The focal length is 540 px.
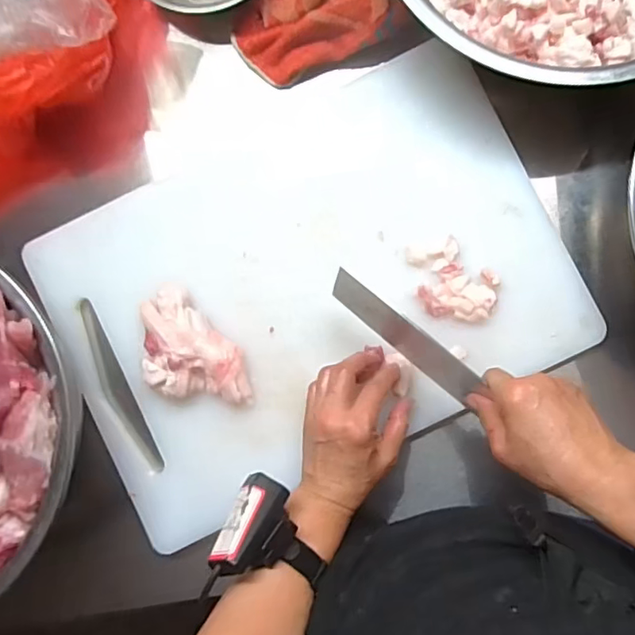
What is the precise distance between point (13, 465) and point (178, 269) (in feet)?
0.709

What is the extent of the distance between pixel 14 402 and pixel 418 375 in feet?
1.098

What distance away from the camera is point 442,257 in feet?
1.643

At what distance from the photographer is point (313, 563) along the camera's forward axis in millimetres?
410

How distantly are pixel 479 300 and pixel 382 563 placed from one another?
24.5 cm

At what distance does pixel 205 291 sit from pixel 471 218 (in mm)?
270

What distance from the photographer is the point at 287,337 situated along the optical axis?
522 mm

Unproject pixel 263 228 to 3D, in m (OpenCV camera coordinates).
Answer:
(-0.051, -0.088, 0.531)

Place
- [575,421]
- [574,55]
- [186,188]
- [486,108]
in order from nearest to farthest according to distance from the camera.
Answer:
[575,421], [574,55], [486,108], [186,188]

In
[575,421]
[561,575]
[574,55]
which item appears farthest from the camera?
[574,55]

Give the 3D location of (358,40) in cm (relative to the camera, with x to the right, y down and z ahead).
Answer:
(4.0, -26.4, 50.7)

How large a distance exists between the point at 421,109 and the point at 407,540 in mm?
389

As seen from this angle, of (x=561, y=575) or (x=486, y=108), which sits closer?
(x=561, y=575)

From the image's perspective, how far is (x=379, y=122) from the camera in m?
0.523

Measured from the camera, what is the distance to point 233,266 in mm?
534

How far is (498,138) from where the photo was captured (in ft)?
1.628

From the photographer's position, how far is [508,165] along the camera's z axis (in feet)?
1.619

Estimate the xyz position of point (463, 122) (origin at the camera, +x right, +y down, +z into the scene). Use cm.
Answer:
(14.2, -18.9, 50.4)

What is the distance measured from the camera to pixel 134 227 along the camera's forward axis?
0.555m

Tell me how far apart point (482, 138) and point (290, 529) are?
388mm

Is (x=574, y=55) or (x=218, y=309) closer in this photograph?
(x=574, y=55)

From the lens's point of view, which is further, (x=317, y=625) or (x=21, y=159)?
(x=21, y=159)

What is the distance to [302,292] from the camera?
0.522m
